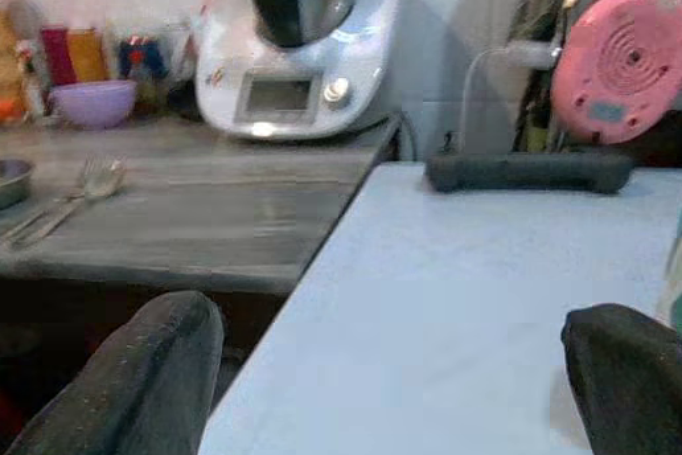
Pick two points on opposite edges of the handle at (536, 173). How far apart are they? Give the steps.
Real span ≈ 19.9 cm
Endpoints: (427, 173), (631, 173)
Span in the image = 631 − 427 = 204 px
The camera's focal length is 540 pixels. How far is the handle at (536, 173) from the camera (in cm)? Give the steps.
Depth = focal length × real span / span in the image = 540 × 19.9 / 204 = 52.7 cm
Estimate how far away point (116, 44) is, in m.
1.005
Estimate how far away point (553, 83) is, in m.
0.579
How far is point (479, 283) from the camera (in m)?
0.375
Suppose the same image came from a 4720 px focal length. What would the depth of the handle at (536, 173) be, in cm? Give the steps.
Depth = focal length × real span / span in the image = 4720 × 19.9 / 204 = 460.4 cm
